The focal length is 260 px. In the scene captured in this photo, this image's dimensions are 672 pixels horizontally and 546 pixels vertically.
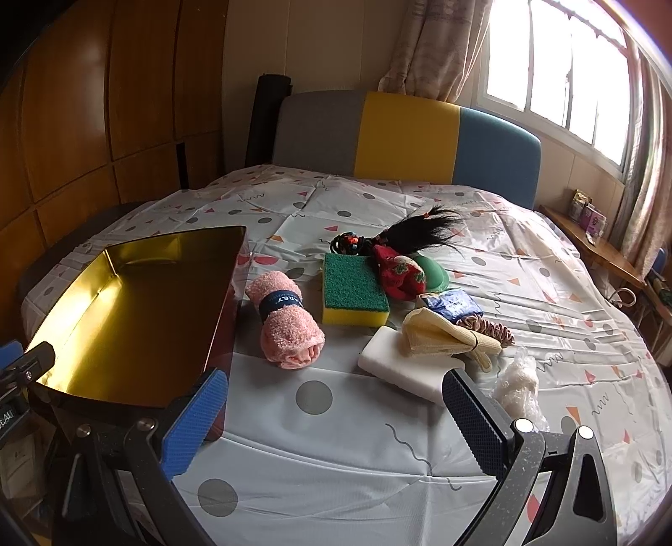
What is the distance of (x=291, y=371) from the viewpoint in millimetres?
221

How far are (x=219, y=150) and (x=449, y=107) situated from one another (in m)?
1.251

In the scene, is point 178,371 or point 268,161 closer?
point 178,371

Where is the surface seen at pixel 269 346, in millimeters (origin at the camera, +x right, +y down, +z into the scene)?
(-56, 46, 214)

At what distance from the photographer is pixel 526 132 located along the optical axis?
664 mm

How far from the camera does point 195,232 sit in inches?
13.05

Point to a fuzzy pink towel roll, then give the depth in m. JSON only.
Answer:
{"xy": [285, 321], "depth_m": 0.222}

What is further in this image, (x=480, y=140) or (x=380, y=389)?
(x=480, y=140)

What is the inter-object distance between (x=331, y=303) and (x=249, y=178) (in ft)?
2.330

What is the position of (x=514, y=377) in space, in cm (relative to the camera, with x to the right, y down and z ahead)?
(16.9, 7.9, 18.9)

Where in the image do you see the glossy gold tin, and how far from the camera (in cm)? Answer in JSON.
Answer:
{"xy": [126, 310], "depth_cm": 26.5}

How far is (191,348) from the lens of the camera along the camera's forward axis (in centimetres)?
23.3

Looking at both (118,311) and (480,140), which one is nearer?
(118,311)

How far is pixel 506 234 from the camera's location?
1.642 ft

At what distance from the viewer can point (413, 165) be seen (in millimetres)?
853

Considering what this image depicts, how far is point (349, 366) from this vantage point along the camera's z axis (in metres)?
0.233

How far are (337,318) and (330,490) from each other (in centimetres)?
16.7

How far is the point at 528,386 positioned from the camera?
6.94 inches

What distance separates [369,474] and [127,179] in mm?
1233
